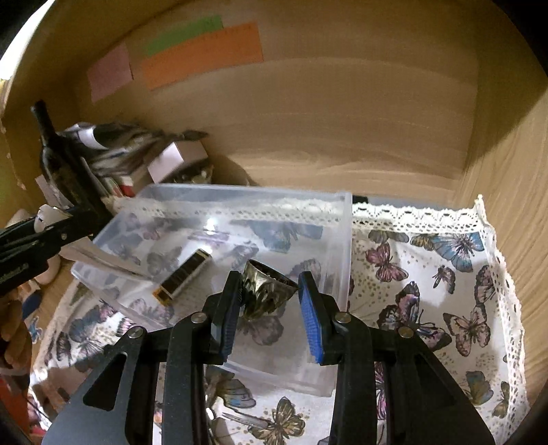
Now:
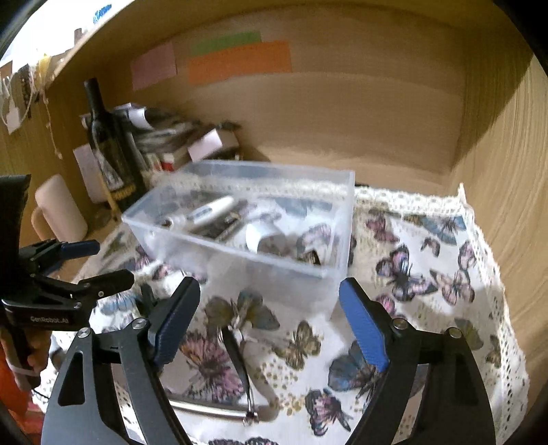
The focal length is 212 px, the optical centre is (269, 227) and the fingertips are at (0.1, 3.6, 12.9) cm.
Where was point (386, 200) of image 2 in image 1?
[390, 218]
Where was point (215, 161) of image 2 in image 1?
[177, 184]
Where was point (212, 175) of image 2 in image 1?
[175, 199]
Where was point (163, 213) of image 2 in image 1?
[126, 247]
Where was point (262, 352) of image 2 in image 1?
[237, 431]
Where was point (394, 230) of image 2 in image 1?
[400, 261]
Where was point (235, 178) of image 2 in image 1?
[202, 201]
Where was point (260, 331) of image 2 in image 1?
[234, 409]
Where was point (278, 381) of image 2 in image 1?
out of view
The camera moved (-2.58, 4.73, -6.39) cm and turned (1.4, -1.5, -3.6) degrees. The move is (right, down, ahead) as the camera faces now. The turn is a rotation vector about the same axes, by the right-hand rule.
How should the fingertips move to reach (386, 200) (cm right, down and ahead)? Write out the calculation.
Same point in image 1: (390, 218)
Lens distortion: too large to triangulate
Depth ≈ 29.8 cm
Right of the camera ≈ 18.7 cm
Down from the camera ≈ -4.2 cm
Offset = (right, down, depth) − fingertips = (18.7, -4.2, 29.8) − (0.1, 3.6, 12.9) = (18.6, -7.8, 16.9) cm
Would the fingertips close on that exact spot? no
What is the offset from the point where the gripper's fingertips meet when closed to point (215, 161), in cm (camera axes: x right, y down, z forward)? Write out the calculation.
Same point in image 1: (177, 184)
Lens distortion: too large to triangulate
Depth ≈ 30.7 cm
Right of the camera ≈ -8.1 cm
Down from the camera ≈ -10.0 cm
Offset = (right, down, depth) − fingertips = (-8.1, -10.0, 30.7) − (0.1, 3.6, 12.9) = (-8.2, -13.6, 17.8) cm
Would the fingertips close on that exact spot? no
